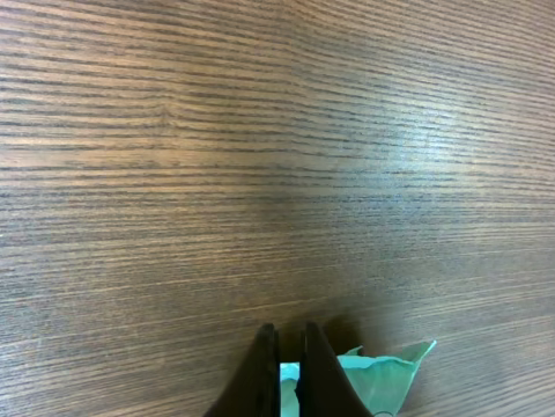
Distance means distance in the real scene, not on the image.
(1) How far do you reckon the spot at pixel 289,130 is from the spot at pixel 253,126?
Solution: Around 0.5 inches
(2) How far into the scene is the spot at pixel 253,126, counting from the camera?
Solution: Around 5.1 inches
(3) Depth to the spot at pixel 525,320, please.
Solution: Around 9.0 inches
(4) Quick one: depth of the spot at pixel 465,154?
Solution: Around 6.7 inches
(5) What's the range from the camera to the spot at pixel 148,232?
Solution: Around 5.0 inches
